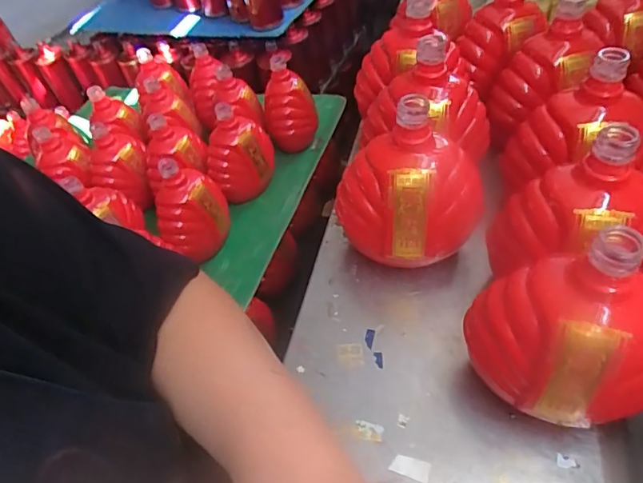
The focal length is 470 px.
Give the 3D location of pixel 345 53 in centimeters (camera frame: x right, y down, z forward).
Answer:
(6.7, -53.6, 134.3)

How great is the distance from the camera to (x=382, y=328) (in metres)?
0.436

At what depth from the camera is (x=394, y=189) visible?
1.340 feet

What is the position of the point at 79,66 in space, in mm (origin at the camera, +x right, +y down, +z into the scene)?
(-634, -458, 1237)

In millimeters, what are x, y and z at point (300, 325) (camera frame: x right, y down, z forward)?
(-20, 79, 441)

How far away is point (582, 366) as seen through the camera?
290mm

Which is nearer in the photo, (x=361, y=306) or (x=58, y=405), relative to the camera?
(x=58, y=405)

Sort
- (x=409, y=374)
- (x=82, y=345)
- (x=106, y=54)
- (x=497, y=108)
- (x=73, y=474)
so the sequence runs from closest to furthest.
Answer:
(x=73, y=474)
(x=82, y=345)
(x=409, y=374)
(x=497, y=108)
(x=106, y=54)

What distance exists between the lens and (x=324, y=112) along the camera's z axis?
95.0 centimetres

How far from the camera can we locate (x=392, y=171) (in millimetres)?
401

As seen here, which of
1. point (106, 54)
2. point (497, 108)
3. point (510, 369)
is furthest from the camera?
point (106, 54)

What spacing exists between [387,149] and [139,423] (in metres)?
0.284

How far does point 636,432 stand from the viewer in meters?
0.353

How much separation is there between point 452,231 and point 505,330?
12.5cm

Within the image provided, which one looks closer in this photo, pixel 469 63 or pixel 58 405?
pixel 58 405

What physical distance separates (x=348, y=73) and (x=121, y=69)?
0.629 m

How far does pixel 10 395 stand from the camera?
205 millimetres

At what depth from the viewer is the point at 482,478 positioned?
33.9 centimetres

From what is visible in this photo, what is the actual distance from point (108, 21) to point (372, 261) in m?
1.241

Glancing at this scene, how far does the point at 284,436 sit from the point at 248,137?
1.978ft

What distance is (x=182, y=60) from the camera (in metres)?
1.104

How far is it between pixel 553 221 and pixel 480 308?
0.308 ft

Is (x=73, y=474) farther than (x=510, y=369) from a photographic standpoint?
No
